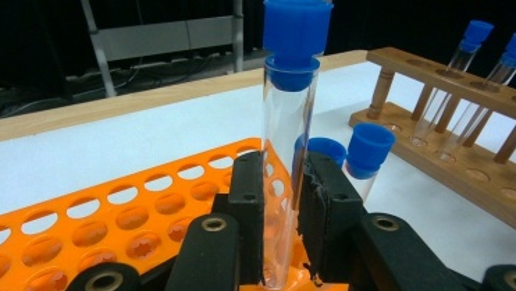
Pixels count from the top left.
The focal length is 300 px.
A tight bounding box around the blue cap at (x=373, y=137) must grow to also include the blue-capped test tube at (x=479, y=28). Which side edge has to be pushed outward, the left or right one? Right
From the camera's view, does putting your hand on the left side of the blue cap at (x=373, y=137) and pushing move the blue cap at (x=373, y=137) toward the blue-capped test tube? Yes
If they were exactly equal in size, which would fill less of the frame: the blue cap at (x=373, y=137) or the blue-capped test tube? The blue-capped test tube
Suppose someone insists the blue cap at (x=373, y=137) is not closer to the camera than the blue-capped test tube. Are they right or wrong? Wrong
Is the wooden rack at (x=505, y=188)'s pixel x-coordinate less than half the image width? No
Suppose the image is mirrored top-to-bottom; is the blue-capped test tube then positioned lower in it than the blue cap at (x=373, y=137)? Yes
